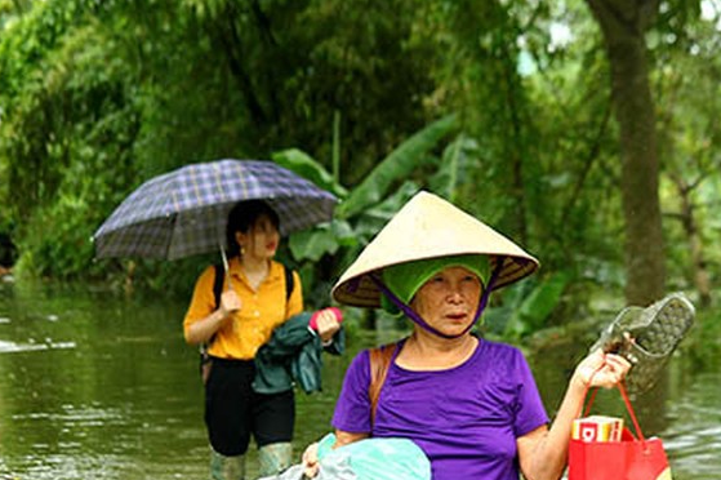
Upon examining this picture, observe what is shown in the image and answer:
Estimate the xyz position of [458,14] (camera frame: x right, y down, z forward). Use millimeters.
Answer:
(1154, -2642, 22756)

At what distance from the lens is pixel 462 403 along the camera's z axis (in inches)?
189

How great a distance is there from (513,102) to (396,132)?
22.7ft

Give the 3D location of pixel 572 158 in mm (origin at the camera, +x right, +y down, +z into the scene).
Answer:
(2634, -1021, 23978)

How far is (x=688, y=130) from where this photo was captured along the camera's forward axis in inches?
1090

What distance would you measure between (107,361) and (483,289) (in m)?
16.8

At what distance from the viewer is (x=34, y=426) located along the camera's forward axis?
573 inches

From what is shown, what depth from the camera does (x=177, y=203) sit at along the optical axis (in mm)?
9040

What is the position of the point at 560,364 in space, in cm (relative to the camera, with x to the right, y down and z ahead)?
(208, 129, 1992)

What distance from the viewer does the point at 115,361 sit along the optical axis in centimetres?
2141

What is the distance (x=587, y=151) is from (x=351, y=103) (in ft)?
21.1

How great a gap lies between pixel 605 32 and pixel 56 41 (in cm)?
2170

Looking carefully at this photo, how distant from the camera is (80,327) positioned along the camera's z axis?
28.6 metres

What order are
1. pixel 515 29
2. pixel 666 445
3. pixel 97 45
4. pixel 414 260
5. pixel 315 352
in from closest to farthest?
pixel 414 260 < pixel 315 352 < pixel 666 445 < pixel 515 29 < pixel 97 45

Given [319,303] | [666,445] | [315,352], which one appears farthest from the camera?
[319,303]

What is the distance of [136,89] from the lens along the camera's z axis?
3421 centimetres

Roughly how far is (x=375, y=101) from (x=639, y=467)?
81.9 feet

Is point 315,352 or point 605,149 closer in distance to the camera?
point 315,352

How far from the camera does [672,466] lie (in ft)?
38.9

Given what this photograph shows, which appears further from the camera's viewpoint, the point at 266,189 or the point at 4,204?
the point at 4,204

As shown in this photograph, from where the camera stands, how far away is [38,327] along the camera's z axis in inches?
1139

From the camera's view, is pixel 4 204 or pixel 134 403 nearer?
pixel 134 403

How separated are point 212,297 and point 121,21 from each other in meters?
20.2
